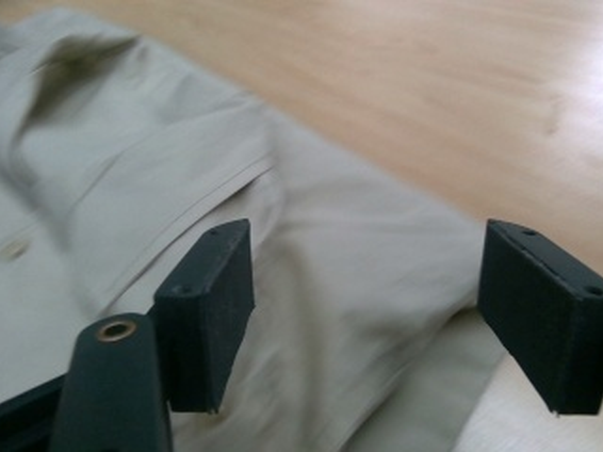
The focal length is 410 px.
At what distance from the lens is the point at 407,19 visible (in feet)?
1.06

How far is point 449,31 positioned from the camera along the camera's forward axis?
306 mm

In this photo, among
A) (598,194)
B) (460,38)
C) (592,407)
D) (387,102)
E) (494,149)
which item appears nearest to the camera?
(592,407)

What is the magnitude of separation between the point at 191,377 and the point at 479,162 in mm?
199

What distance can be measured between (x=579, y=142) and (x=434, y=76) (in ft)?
0.33

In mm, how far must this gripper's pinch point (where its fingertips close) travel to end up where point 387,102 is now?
179

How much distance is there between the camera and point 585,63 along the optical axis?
262 mm

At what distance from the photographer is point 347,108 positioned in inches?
10.42

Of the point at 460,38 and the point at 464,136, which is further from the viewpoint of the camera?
the point at 460,38

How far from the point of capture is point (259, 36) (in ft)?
1.10

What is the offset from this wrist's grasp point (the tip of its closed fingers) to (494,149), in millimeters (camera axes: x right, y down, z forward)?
(93, -50, 114)

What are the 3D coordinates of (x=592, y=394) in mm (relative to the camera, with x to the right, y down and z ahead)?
(52, 30, 69)

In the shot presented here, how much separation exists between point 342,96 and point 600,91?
6.43 inches

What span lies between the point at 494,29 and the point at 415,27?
0.06 m

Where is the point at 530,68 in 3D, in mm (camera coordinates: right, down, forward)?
(155, -107, 266)

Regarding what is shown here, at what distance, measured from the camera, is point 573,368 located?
2.69 inches

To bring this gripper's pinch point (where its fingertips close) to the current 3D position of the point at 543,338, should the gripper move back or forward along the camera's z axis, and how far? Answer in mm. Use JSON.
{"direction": "back", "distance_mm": 36}

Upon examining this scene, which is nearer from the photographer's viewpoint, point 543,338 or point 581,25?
point 543,338

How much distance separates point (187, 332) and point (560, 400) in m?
0.07

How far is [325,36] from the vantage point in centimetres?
32.2

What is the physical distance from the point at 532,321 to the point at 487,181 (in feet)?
0.49

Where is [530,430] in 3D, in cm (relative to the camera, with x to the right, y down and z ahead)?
(8.9, 8.0, 15.2)

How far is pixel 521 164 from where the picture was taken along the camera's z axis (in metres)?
0.22

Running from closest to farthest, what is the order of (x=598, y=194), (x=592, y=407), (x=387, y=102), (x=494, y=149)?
(x=592, y=407) < (x=598, y=194) < (x=494, y=149) < (x=387, y=102)

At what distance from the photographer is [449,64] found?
27.9 cm

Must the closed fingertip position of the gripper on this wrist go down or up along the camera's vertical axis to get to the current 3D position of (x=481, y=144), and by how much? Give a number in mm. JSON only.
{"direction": "up", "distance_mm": 54}

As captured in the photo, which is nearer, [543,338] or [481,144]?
[543,338]
